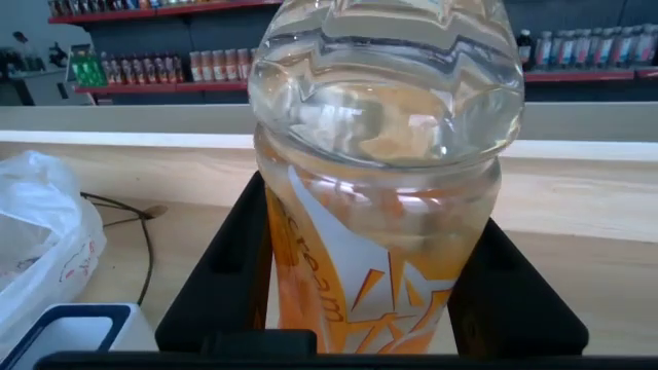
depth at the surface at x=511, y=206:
46 cm
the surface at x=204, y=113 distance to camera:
50 cm
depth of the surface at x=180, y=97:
202 cm
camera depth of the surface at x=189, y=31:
200 cm
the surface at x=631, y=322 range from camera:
34 cm
